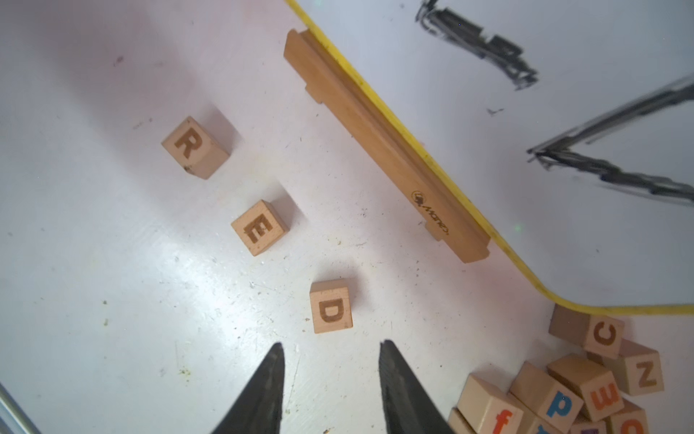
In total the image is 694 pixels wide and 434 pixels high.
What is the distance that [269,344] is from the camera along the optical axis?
0.211m

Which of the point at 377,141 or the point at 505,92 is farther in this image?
the point at 377,141

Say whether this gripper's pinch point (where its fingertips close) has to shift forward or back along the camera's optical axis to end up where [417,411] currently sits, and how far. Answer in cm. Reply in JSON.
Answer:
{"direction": "back", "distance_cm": 3.3}

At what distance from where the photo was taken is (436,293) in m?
0.221

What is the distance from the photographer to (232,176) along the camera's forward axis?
0.215m

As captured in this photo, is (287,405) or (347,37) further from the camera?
(287,405)

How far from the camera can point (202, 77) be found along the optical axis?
217 millimetres

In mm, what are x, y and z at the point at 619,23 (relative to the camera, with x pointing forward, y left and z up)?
(91, -106, 67)

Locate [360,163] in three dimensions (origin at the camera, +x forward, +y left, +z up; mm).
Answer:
(222, -22, 45)

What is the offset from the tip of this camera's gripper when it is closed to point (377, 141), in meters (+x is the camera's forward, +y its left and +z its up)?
(0.069, -0.027, 0.098)

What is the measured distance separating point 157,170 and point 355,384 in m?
0.246

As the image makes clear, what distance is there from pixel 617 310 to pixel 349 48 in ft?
0.757

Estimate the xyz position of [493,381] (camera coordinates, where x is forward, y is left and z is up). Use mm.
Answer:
(220, -143, -139)

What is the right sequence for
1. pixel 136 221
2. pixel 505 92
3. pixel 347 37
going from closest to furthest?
pixel 505 92, pixel 347 37, pixel 136 221

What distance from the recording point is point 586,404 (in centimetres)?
19.4

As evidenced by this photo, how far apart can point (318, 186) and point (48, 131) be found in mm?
235

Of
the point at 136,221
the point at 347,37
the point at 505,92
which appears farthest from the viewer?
the point at 136,221

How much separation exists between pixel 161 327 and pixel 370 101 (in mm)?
241

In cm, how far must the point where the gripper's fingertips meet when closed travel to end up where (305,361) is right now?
13.8

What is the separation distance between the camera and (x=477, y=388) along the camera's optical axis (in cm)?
20.8

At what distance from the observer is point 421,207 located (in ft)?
0.552

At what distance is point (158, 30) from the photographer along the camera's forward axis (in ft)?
0.710

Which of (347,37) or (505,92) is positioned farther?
(347,37)

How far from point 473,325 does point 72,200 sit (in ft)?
1.200

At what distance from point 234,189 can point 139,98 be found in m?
0.112

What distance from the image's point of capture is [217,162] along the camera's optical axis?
0.675 ft

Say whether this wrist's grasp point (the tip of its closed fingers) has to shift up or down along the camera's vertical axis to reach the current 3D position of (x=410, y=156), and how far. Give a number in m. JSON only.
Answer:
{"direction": "up", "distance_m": 0.089}
